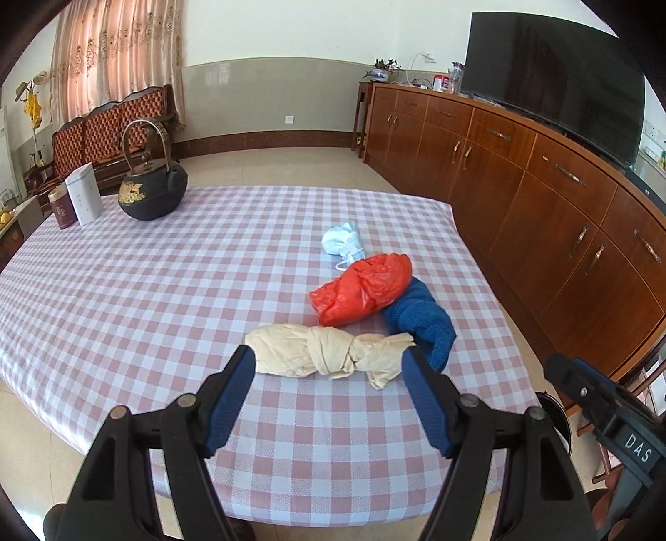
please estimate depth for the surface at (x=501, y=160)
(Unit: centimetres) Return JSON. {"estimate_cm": 78.6}
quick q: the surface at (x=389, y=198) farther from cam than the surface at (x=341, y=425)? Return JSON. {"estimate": true}
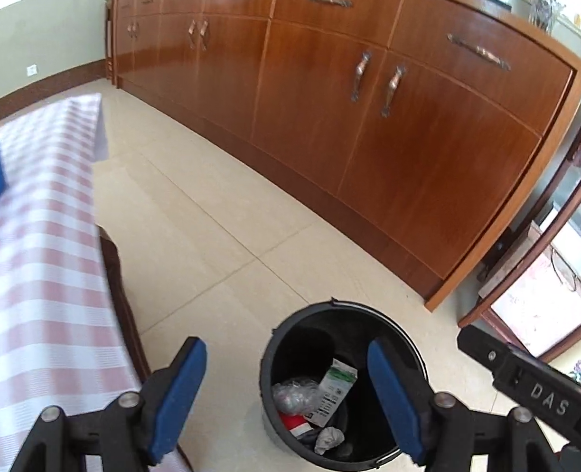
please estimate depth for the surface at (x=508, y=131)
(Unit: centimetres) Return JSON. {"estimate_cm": 43.5}
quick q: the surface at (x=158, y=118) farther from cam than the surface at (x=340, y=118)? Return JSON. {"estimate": true}
